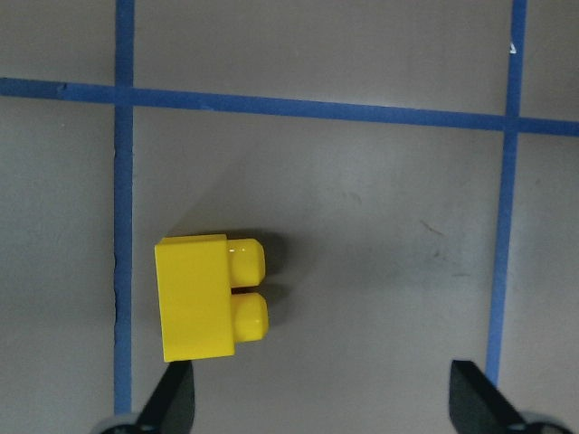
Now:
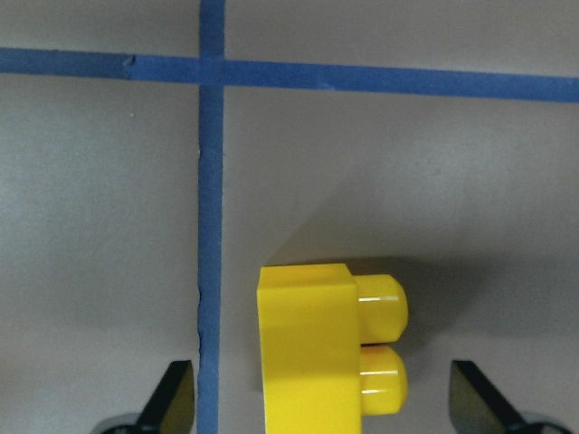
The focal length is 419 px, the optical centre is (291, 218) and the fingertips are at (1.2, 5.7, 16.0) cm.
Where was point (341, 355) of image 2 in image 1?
[216, 293]
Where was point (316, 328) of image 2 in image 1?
[198, 273]
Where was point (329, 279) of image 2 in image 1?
[208, 240]
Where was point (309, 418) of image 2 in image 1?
[194, 340]
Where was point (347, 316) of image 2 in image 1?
[220, 263]
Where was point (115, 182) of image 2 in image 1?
[48, 175]
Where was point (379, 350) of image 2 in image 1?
[248, 294]
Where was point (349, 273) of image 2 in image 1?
[224, 237]
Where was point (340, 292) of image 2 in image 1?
[215, 247]
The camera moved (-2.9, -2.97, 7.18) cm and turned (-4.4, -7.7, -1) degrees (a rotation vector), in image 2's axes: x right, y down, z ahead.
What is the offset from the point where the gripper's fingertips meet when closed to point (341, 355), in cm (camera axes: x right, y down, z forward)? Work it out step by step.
In image 1: (216, 293)
Lens distortion: small
With the camera's turn undone = (216, 293) rotated by (4.4, 7.7, 1) degrees = (273, 258)
Disparity in y = 258 − 355 = -97 px
Pixels from centre = 258 − 218 = 40 px
Depth = (focal length × move down − pixels from centre × move ahead) / disparity = (419 × (-2.97) − 40 × 7.18) / (-97) = (-1244.43 − 287.2) / (-97) = -1531.63 / (-97) = 15.8 cm
Right of the camera = (x − centre x) × depth / focal length = (341 − 291) × 15.8 / 419 = 1.9 cm
Down from the camera = (y − centre y) × depth / focal length = (355 − 218) × 15.8 / 419 = 5.2 cm
From the fingertips = (right, down, depth) − fingertips = (1.9, 5.2, 15.8) − (1.2, 5.7, 16.0) = (0.7, -0.5, -0.2) cm
Would closing now pinch that exact spot? yes
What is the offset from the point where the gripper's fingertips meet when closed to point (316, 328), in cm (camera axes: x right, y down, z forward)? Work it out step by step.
In image 1: (198, 273)
Lens distortion: small
With the camera's turn undone = (198, 273) rotated by (4.4, 7.7, 1) degrees = (256, 239)
Disparity in y = 239 − 328 = -89 px
Pixels from centre = 239 − 218 = 21 px
Depth = (focal length × move down − pixels from centre × move ahead) / disparity = (419 × (-2.97) − 21 × 7.18) / (-89) = (-1244.43 − 150.78) / (-89) = -1395.21 / (-89) = 15.7 cm
Right of the camera = (x − centre x) × depth / focal length = (316 − 291) × 15.7 / 419 = 0.9 cm
Down from the camera = (y − centre y) × depth / focal length = (328 − 218) × 15.7 / 419 = 4.1 cm
From the fingertips = (right, down, depth) − fingertips = (0.9, 4.1, 15.7) − (1.2, 5.7, 16.0) = (-0.3, -1.6, -0.3) cm
Would closing now pinch that exact spot? maybe
